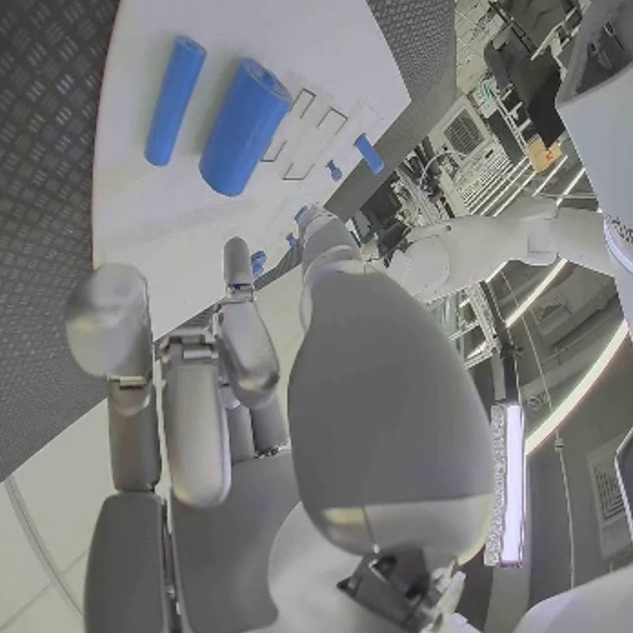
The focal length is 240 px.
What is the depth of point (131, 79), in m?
0.07
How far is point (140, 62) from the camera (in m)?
0.07
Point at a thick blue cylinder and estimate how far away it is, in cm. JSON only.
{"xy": [257, 100], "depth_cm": 10.2}
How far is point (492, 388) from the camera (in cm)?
190.0
